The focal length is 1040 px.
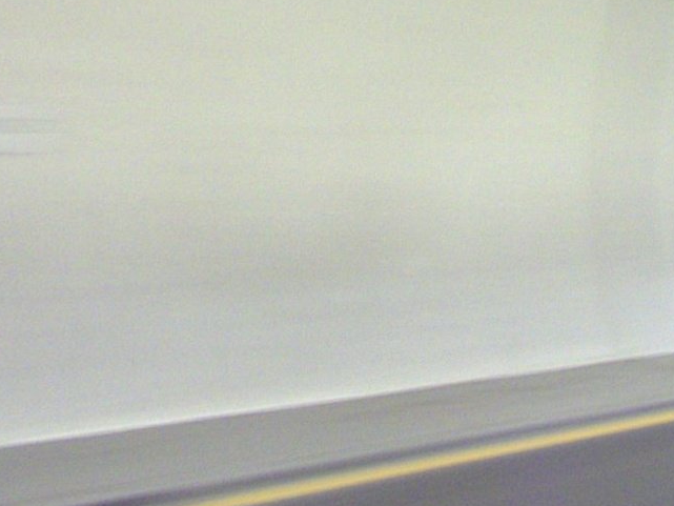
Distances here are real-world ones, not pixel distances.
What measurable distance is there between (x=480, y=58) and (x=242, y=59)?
6.08 feet

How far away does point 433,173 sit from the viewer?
7.75 meters

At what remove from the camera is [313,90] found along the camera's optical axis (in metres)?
7.25

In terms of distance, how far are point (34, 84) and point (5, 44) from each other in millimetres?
258

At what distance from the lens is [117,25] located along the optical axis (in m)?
6.60

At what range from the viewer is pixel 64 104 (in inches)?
258

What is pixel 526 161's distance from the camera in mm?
8143

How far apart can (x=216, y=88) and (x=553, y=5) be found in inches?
108

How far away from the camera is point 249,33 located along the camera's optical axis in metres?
6.95

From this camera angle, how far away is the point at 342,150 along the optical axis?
291 inches

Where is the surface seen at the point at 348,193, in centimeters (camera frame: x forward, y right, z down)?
(743, 9, -40)

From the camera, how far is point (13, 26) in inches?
250

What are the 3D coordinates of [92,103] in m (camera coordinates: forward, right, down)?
(6.64, -1.41, -0.87)

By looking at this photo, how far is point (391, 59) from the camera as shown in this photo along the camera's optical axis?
24.4ft

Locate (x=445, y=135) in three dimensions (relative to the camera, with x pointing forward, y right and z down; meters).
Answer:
(7.77, 0.80, -0.84)
